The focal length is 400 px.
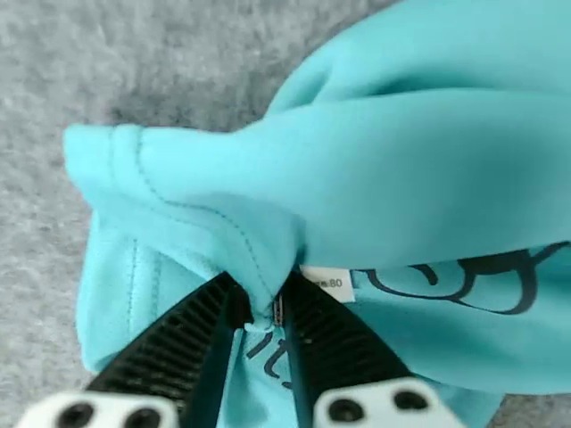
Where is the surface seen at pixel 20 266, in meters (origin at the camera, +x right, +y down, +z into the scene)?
(-0.078, 0.017, 0.125)

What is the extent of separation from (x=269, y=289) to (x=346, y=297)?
24mm

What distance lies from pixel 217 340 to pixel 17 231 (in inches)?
2.76

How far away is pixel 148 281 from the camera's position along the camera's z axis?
0.120 meters

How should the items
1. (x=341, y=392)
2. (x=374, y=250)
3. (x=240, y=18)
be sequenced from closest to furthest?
1. (x=341, y=392)
2. (x=240, y=18)
3. (x=374, y=250)

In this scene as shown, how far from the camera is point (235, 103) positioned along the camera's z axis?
10.3 centimetres

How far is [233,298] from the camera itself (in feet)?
0.374

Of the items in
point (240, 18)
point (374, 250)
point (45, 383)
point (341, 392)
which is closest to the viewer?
point (341, 392)

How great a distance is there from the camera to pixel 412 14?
0.093 m

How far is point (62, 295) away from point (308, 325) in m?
0.082

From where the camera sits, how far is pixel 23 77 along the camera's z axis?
0.332 feet

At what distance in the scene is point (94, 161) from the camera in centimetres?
10.2

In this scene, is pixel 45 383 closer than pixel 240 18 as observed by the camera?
No

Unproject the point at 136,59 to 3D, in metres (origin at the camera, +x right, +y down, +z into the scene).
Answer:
(-0.034, -0.036, 0.099)

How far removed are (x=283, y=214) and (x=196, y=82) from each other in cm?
4.2

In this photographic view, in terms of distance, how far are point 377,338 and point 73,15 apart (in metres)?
0.103

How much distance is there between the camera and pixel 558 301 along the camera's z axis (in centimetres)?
12.2

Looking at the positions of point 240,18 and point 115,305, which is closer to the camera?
point 240,18

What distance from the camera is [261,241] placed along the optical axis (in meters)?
0.117

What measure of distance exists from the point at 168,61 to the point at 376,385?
0.086 m

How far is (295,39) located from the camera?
97 millimetres

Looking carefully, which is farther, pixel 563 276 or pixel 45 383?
pixel 45 383

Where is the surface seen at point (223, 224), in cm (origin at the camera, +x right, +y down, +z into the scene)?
(-1.5, 0.4, 11.5)
